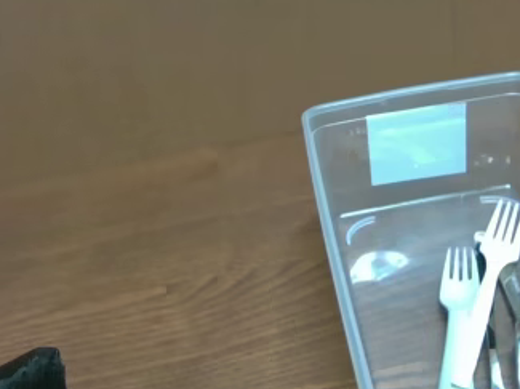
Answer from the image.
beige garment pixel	Not in this picture.
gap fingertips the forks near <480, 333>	8.9 in.
